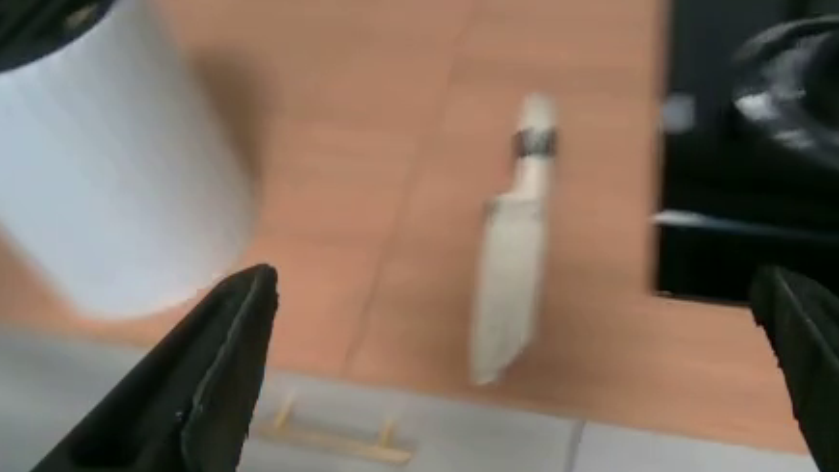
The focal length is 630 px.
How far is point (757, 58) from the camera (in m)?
0.550
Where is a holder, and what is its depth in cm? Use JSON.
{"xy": [60, 131], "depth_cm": 33.5}
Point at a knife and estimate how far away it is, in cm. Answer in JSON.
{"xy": [510, 247], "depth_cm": 45.2}
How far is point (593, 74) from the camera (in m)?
0.556
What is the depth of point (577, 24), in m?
0.593
